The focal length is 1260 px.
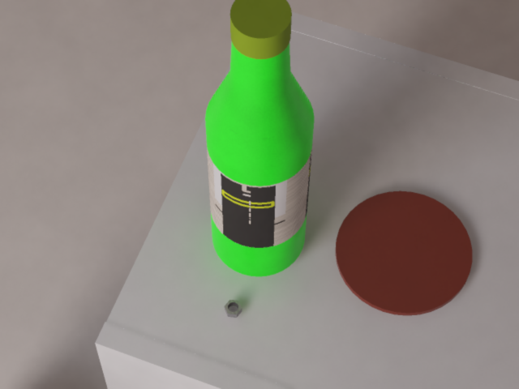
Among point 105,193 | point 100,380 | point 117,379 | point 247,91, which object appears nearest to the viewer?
point 247,91

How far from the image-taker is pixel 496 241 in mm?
810

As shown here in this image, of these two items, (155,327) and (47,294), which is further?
(47,294)

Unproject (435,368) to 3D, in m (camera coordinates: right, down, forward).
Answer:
(0.108, 0.106, 0.766)

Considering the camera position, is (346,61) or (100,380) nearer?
(346,61)

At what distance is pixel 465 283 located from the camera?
0.791 meters

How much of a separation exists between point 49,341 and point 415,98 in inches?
16.23

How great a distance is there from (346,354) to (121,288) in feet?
1.258

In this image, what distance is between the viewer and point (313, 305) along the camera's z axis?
2.581 ft

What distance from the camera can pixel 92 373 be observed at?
1071 mm

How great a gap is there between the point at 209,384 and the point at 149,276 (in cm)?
8.2

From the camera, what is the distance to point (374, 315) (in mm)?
783

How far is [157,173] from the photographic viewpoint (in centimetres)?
116.9

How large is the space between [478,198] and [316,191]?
10.6 centimetres

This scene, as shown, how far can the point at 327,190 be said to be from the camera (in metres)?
0.828

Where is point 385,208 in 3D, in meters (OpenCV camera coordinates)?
(0.082, 0.009, 0.817)

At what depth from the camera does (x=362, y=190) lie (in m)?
0.828

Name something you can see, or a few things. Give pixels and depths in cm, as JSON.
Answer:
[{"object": "coaster", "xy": [403, 253], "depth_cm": 80.1}]
